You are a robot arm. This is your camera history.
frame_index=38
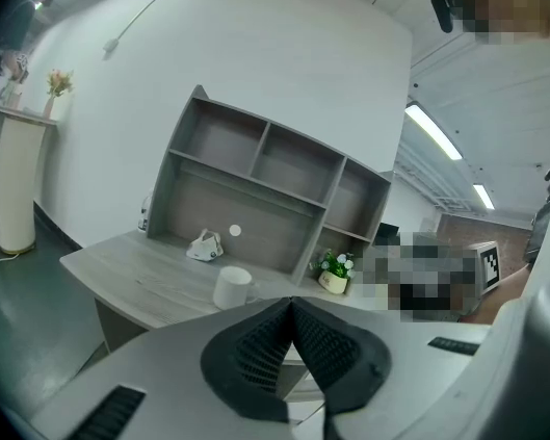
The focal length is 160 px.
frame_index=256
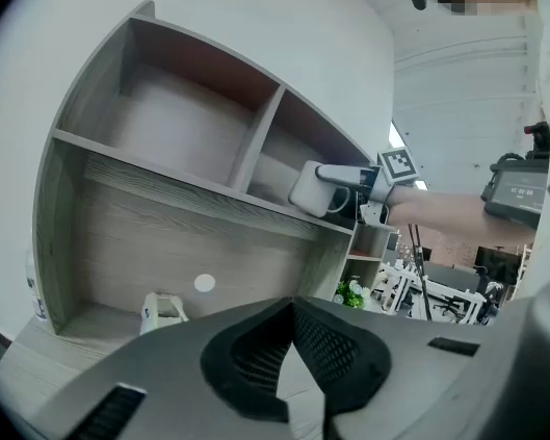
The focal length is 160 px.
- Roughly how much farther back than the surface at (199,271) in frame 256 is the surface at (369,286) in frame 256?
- 17 cm
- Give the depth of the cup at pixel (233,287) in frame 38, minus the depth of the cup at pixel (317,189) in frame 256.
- 8 cm
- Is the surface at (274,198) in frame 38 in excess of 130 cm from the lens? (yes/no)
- No
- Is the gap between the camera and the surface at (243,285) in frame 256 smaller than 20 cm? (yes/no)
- No
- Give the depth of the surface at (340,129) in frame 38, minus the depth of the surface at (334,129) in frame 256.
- 34 cm
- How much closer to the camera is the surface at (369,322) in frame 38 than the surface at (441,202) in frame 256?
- 12 cm
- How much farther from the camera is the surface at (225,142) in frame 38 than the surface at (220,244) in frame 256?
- 26 cm
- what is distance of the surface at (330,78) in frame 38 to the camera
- 60 cm
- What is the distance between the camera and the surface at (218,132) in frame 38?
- 62 cm
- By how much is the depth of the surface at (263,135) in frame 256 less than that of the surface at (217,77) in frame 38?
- 34 cm
